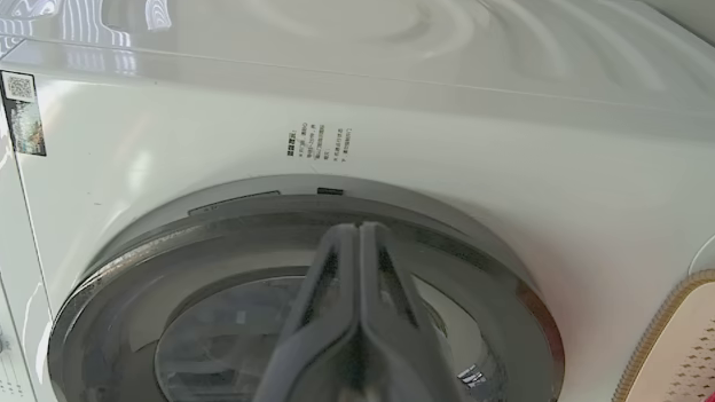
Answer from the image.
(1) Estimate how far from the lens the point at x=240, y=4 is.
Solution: roughly 22.6 in
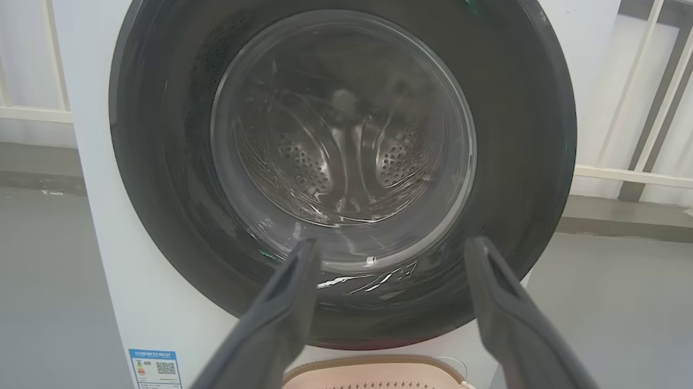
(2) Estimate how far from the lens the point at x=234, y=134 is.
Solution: roughly 18.9 in
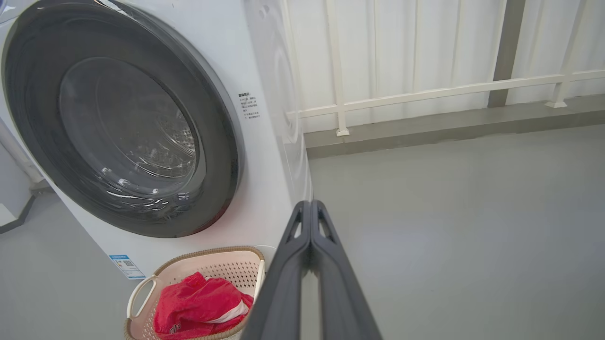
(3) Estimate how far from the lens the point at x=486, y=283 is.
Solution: roughly 21.9 in
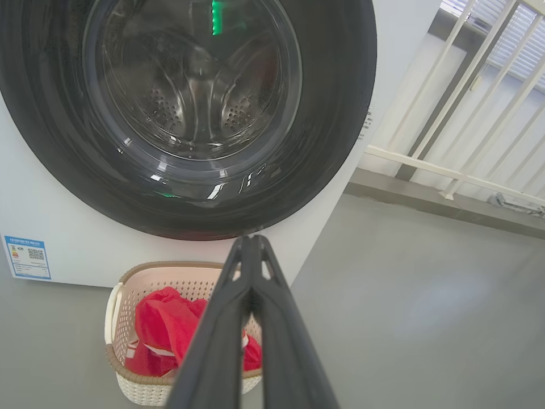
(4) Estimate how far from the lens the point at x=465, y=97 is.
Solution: roughly 58.1 in
